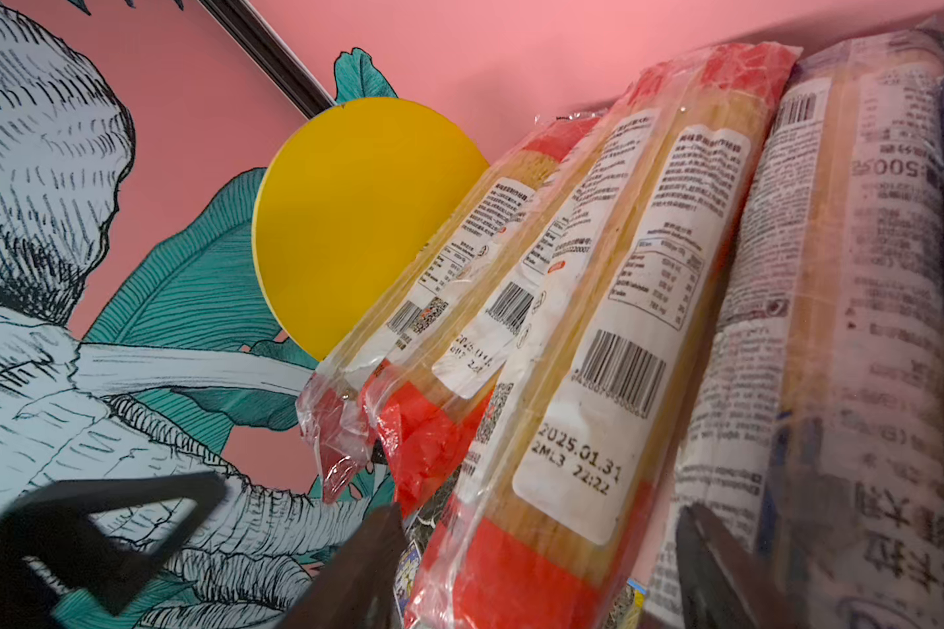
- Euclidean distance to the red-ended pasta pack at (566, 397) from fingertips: 56mm
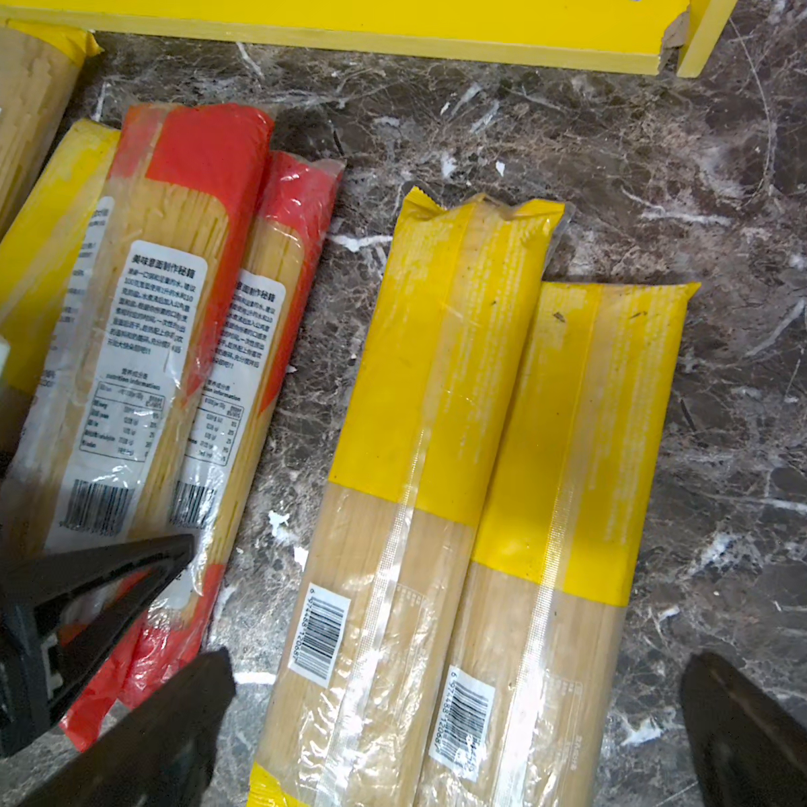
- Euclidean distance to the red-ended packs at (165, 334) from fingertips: 192mm
